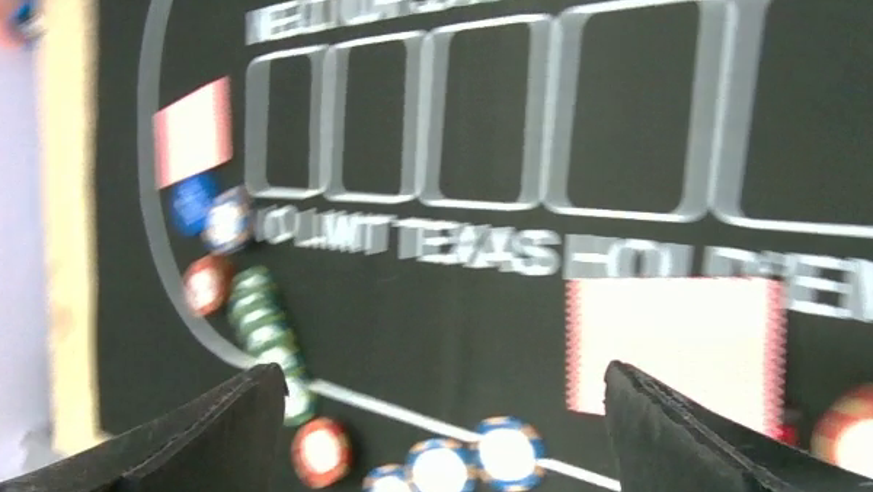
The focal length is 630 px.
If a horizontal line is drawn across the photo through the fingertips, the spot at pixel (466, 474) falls below it.
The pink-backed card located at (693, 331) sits 6 inches from the gripper's fingertips.
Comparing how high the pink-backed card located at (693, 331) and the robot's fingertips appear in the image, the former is higher.
